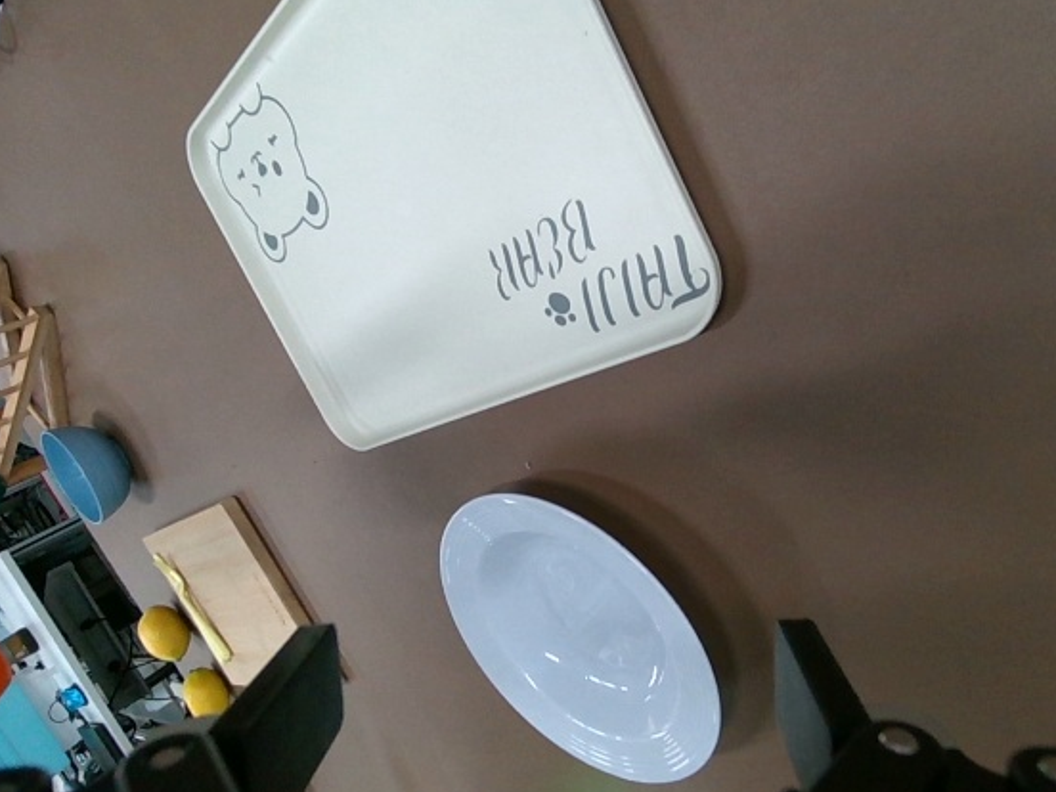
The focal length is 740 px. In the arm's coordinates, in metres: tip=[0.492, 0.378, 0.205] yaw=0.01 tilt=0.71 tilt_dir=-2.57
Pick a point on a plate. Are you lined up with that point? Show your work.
Plate: pixel (572, 628)
Going straight down, the gripper lands at: (862, 322)
Offset right in the image ≈ -0.157 m
Offset up in the image ≈ -0.260 m
Image right, in the arm's axes = (cos(yaw), sin(yaw)) = (cos(0.01), sin(0.01)) = (1.000, 0.010)
Image up, in the arm's axes = (-sin(yaw), cos(yaw)) = (-0.010, 1.000)
Move = offset right * image right + offset up * image up = -0.157 * (1.000, 0.010) + (-0.260) * (-0.010, 1.000) = (-0.154, -0.262) m
Target = tip + move = (0.492, 0.378) + (-0.154, -0.262) = (0.338, 0.116) m
Distance to move = sqrt((-0.154)^2 + (-0.262)^2) = 0.304 m
Lined up (within 0.02 m)? 0.304 >= 0.02, so no
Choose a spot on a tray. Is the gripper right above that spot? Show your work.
Tray: pixel (437, 176)
Going straight down, the gripper lands at: (862, 322)
Offset right in the image ≈ -0.245 m
Offset up in the image ≈ 0.033 m
Image right, in the arm's axes = (cos(yaw), sin(yaw)) = (cos(0.01), sin(0.01)) = (1.000, 0.010)
Image up, in the arm's axes = (-sin(yaw), cos(yaw)) = (-0.010, 1.000)
Move = offset right * image right + offset up * image up = -0.245 * (1.000, 0.010) + 0.033 * (-0.010, 1.000) = (-0.245, 0.031) m
Target = tip + move = (0.492, 0.378) + (-0.245, 0.031) = (0.247, 0.409) m
Distance to move = sqrt((-0.245)^2 + 0.031^2) = 0.247 m
Lined up (within 0.02 m)? 0.247 >= 0.02, so no
